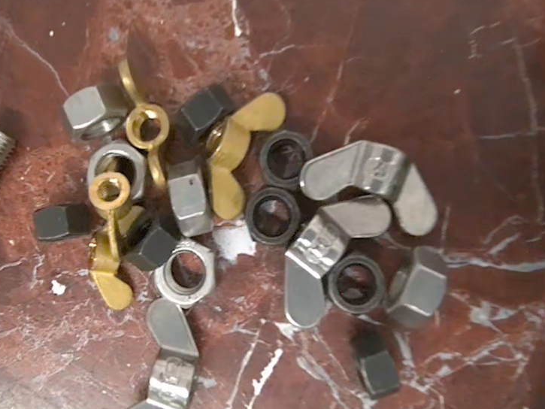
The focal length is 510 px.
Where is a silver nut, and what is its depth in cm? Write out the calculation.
Location: (420, 282)
Edge pixels: (400, 323), (437, 249)
Size in the image = √((437 - 400)² + (323 - 249)²) = 83 px
Real size ≈ 3.0 cm
Depth = focal length × real size / size in the image = 510 × 3.0 / 83 = 18.4 cm
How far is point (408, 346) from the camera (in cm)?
19.8
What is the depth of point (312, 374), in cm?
20.2
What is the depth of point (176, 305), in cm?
20.3
